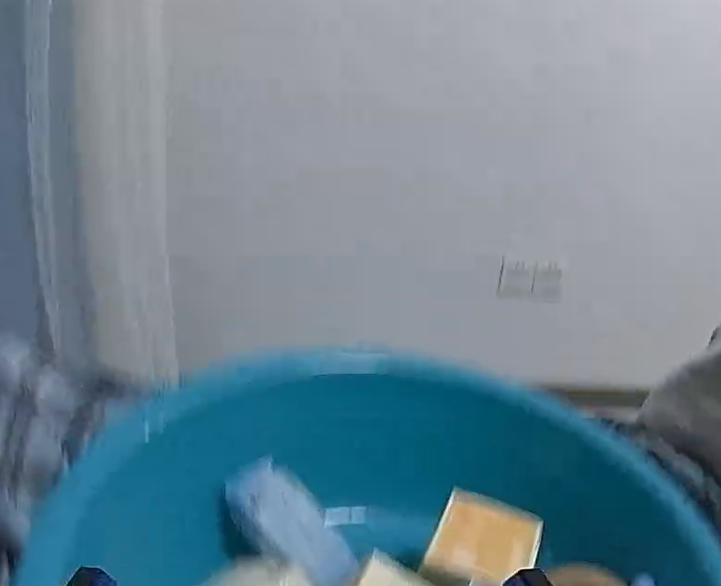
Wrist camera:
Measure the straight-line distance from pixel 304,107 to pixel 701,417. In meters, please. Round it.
1.01

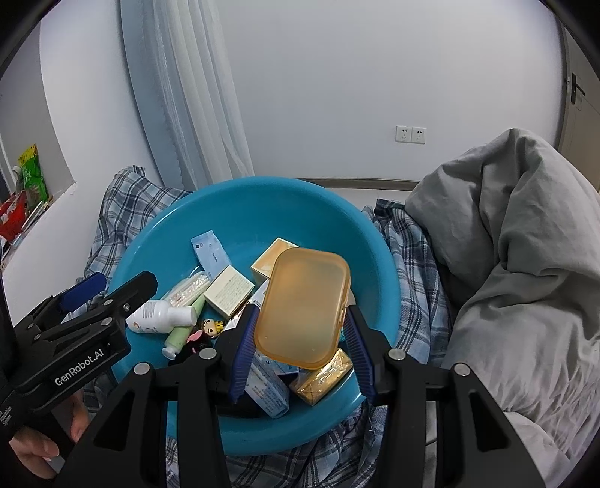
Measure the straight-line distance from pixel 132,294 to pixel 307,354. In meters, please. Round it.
0.11

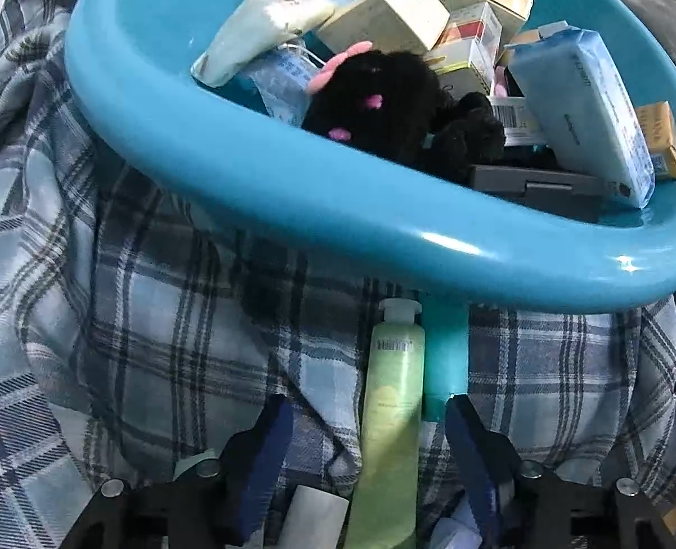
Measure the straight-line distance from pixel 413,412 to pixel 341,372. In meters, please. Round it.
0.03

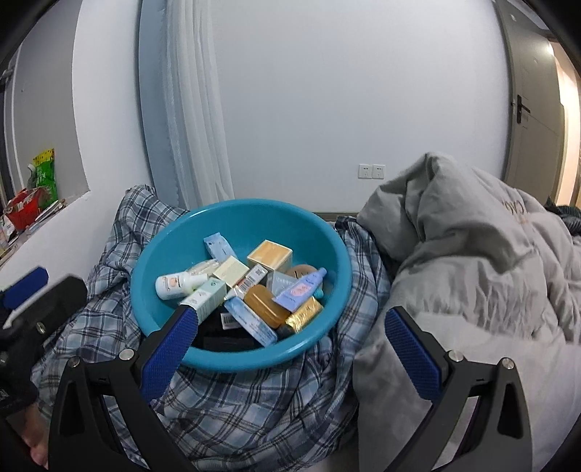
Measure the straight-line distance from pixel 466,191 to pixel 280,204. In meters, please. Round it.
0.34

